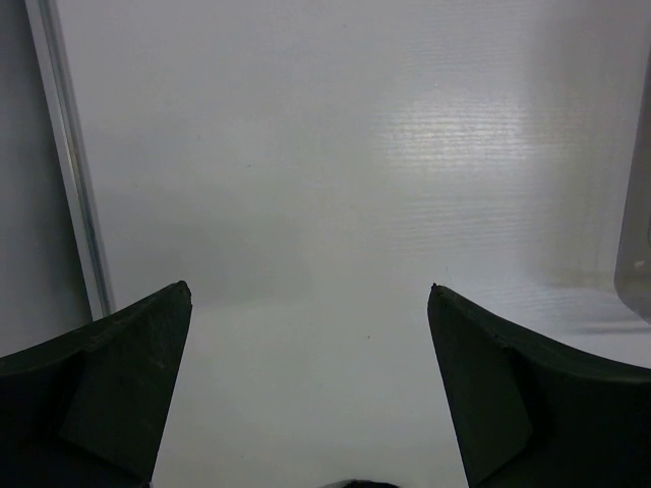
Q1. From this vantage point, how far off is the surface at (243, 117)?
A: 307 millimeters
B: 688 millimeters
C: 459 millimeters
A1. A: 307 millimeters

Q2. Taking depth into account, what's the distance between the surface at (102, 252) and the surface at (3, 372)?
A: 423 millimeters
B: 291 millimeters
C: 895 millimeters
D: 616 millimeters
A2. B: 291 millimeters

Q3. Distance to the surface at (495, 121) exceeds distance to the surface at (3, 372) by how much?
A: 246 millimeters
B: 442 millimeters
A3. A: 246 millimeters

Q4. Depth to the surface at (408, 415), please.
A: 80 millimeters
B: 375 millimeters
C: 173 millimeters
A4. B: 375 millimeters

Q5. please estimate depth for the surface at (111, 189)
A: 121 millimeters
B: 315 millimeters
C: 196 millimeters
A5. B: 315 millimeters

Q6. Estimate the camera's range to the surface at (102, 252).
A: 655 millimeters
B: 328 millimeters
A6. B: 328 millimeters

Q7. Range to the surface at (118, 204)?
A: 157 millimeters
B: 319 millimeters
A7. B: 319 millimeters

